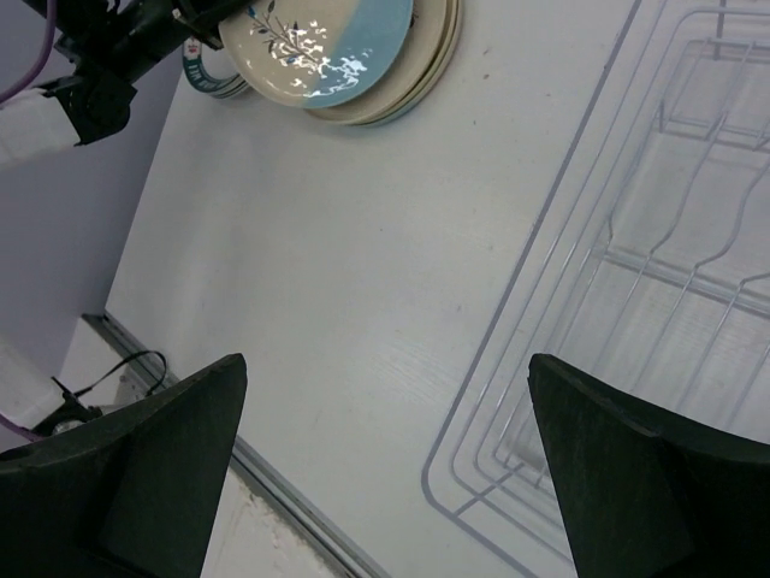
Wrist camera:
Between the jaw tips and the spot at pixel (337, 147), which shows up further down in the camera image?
In the camera image, the jaw tips appear further down.
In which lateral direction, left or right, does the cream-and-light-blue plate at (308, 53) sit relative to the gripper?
Easy: left.
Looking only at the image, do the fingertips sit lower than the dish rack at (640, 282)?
Yes.
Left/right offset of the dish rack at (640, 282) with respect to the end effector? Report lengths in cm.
Looks like 19.9 centimetres right.
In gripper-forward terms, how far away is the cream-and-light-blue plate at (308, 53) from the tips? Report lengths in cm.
42.1 centimetres or so.
